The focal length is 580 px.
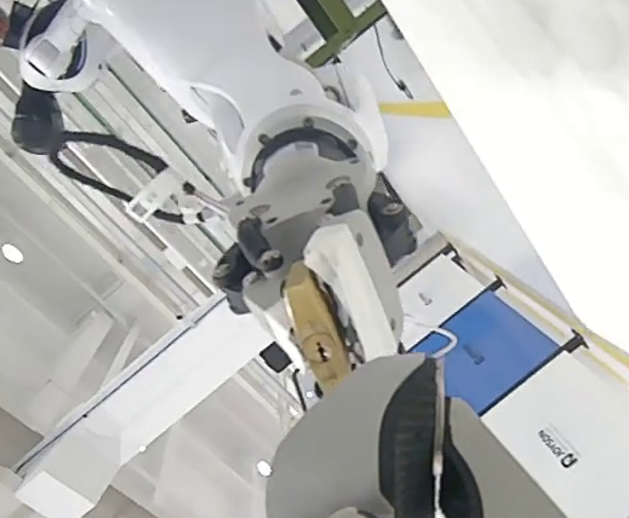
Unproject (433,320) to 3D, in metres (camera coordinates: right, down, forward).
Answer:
(0.997, 0.495, 4.981)

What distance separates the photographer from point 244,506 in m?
5.050

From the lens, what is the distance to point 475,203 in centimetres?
401.4

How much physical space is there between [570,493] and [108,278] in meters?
4.402

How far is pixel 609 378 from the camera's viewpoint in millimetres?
3051

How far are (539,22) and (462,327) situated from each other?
4.380m

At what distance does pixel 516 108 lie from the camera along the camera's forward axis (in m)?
0.530

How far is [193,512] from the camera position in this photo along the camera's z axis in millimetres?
4704

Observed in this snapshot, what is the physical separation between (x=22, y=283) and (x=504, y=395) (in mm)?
4004

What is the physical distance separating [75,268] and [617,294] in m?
5.507

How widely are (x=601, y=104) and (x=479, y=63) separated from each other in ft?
0.590

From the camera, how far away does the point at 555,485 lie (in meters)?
2.648

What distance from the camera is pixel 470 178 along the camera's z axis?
3.700 meters

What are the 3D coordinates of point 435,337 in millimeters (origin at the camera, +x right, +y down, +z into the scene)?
(972, 611, 4737)

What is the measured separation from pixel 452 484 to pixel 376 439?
0.018 m

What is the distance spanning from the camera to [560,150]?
491 millimetres

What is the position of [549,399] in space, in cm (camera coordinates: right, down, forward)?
(138.0, 80.1, 322.8)

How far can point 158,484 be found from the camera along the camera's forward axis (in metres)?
4.705
